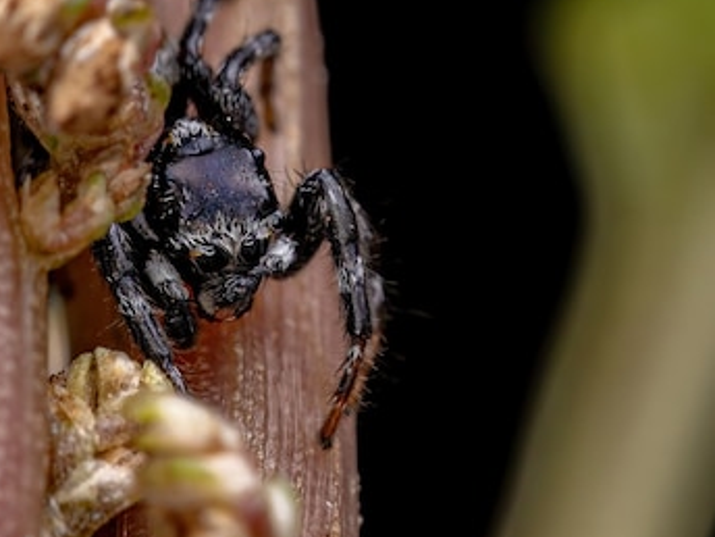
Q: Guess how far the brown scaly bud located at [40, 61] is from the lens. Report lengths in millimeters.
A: Approximately 47 millimeters
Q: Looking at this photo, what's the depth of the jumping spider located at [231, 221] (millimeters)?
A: Approximately 64 millimeters
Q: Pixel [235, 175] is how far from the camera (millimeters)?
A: Approximately 66 millimeters
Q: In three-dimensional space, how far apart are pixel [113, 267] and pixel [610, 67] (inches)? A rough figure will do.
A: Approximately 1 inch
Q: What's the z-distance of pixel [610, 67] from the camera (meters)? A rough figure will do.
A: Approximately 0.08 meters
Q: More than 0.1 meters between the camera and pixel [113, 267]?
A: No
